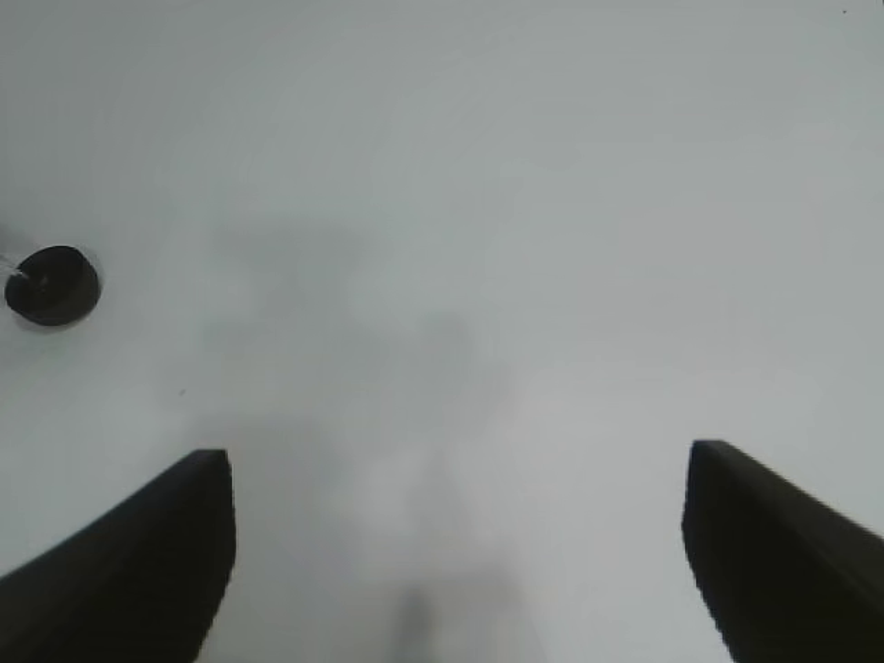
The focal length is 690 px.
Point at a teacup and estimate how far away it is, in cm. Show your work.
Pixel: (53, 286)
Edges: (25, 259), (83, 318)
Apparent span = √((83 − 25)² + (318 − 259)²) = 83 px
Physical span ≈ 4.6 cm
Distance = focal length × physical span / apparent span = 690 × 4.6 / 83 = 38.2 cm
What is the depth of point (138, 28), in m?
0.53
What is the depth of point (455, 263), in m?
0.41
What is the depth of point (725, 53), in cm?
48.3
